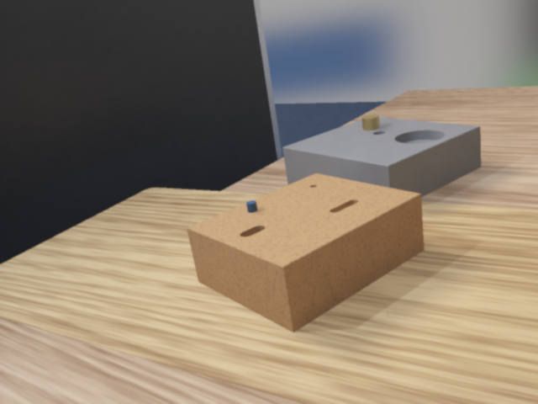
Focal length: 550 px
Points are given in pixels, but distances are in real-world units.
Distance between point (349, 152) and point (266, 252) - 21.0 centimetres
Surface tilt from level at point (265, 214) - 0 degrees
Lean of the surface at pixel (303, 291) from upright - 0 degrees
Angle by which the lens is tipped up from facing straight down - 70 degrees
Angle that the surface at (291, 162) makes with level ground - 90 degrees
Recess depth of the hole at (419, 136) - 1.0 centimetres
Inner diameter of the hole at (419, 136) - 4.7 centimetres
